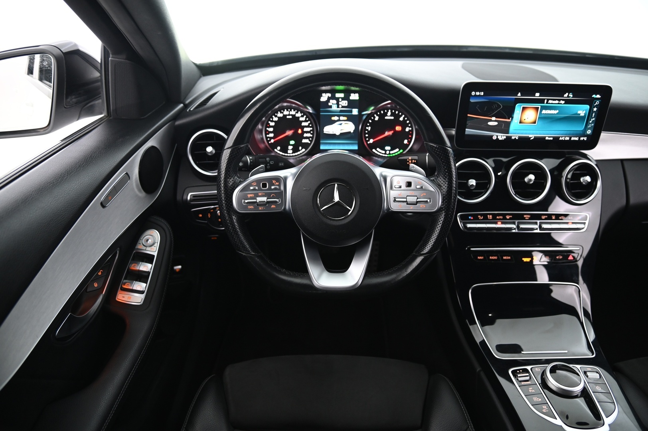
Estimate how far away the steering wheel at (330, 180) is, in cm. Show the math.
Edges: (217, 183), (457, 183)
True span ≈ 38.9 cm
Apparent span = 457 - 217 = 240 px
Focal length ≈ 430 px
Distance from the camera = focal length * true span / apparent span = 430 * 38.9 / 240 = 69.7 cm
